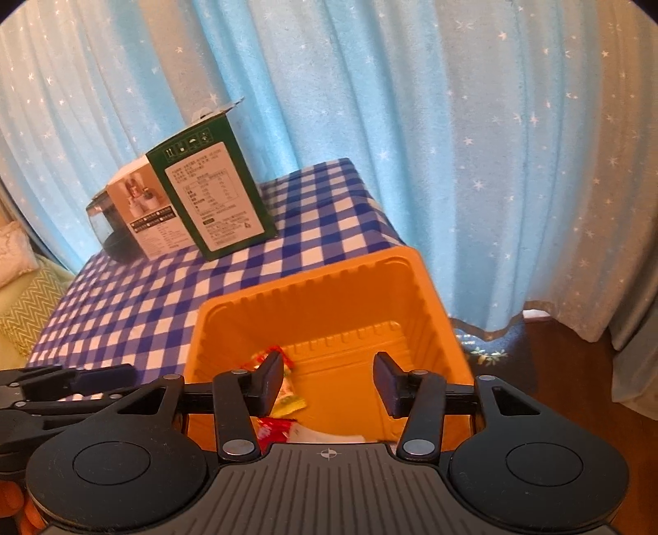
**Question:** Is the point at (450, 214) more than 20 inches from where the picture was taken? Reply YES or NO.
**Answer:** YES.

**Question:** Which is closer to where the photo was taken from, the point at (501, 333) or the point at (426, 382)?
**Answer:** That would be the point at (426, 382).

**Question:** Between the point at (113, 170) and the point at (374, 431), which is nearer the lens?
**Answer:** The point at (374, 431), by the look of it.

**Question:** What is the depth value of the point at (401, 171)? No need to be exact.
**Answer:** 28 inches.

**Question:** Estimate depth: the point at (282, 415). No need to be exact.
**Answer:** Estimated at 10 inches.

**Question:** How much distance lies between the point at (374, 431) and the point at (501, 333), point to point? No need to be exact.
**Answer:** They're about 38 inches apart.

